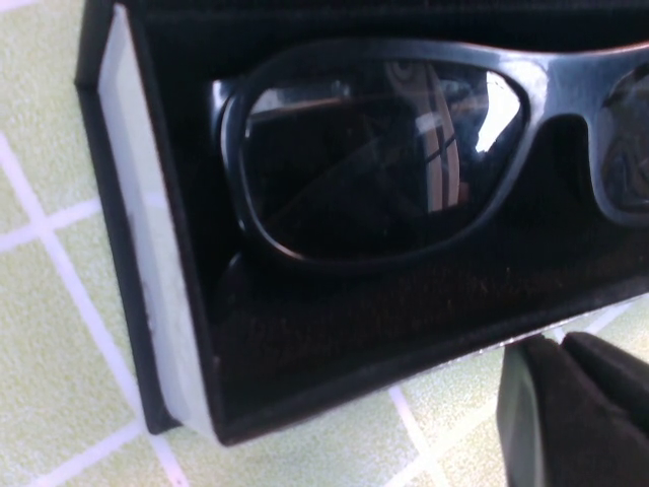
**For this image, determine the depth of the spot at (616,409).**
approx. 3.3 inches

**The spot at (640,396) — depth?**
approx. 3.4 inches

**Let me know the depth of the spot at (531,387).**
approx. 3.7 inches

**Determine whether the spot at (564,426) is positioned at a distance of less than 6 inches from the camera.**
yes

**What is the depth value of the spot at (442,461)?**
approx. 5.1 inches

**Tell me the distance from the viewpoint to the spot at (626,367).**
approx. 3.8 inches

**What's the depth of the spot at (529,362) in this frame?**
approx. 3.9 inches

